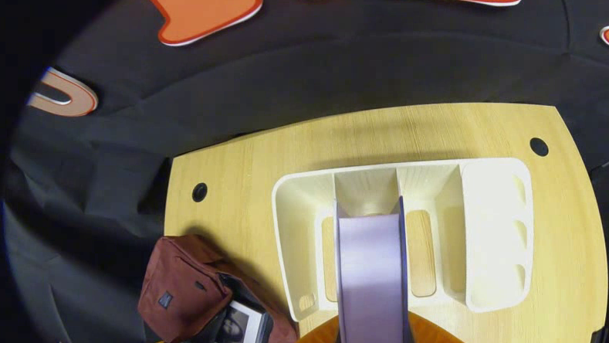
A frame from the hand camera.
The spot at pixel [218, 149] — depth?
roughly 66.0 cm
The spot at pixel [388, 278] — depth?
roughly 9.6 cm
The spot at pixel [553, 81] — depth?
roughly 25.5 cm
The spot at pixel [375, 327] — depth?
roughly 9.0 cm
The spot at pixel [490, 61] — depth?
roughly 26.2 cm
